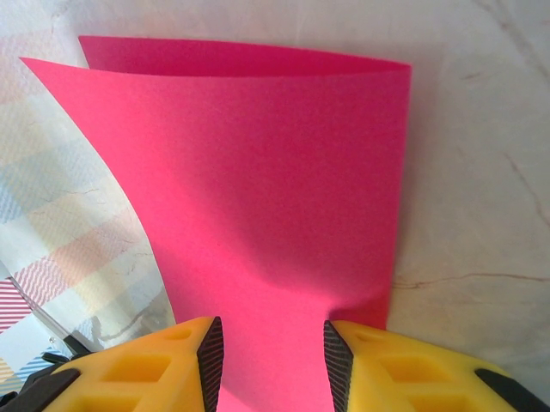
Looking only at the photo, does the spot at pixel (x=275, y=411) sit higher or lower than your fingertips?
lower
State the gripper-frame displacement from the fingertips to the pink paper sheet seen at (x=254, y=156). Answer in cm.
1 cm to the left, 5 cm up, 0 cm forward
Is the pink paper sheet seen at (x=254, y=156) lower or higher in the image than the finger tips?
higher
